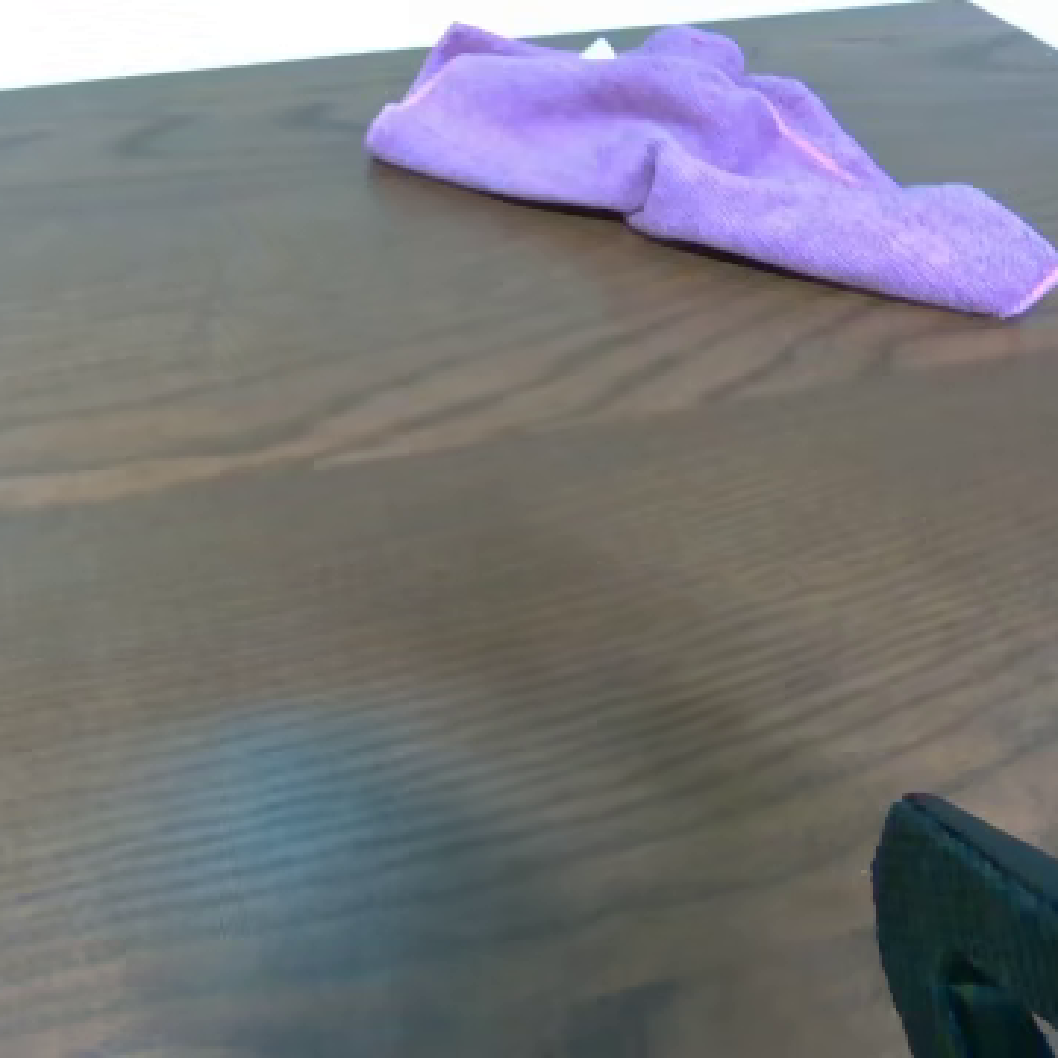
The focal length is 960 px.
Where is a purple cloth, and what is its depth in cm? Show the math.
Pixel: (521, 104)
Endpoints: (423, 70), (1016, 218)
Apparent size = √((1016 − 423)² + (218 − 70)²) = 611 px
Physical size ≈ 27.1 cm
Distance = focal length × physical size ÷ apparent size = 960 × 27.1 ÷ 611 = 42.6 cm
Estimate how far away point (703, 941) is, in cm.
21.6
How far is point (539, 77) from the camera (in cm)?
44.5
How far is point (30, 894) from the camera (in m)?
0.223
